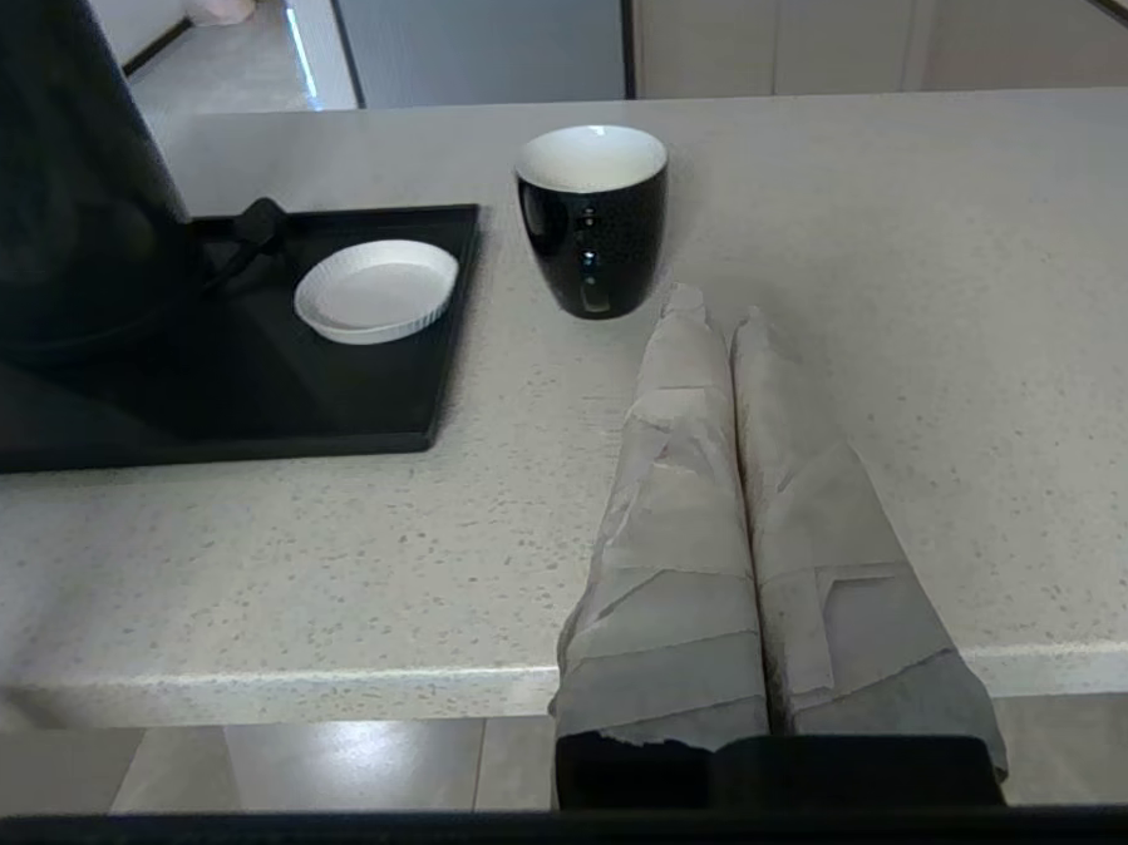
longest extent of the small black cup = 0.123 meters
the small black cup width, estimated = 0.081 meters
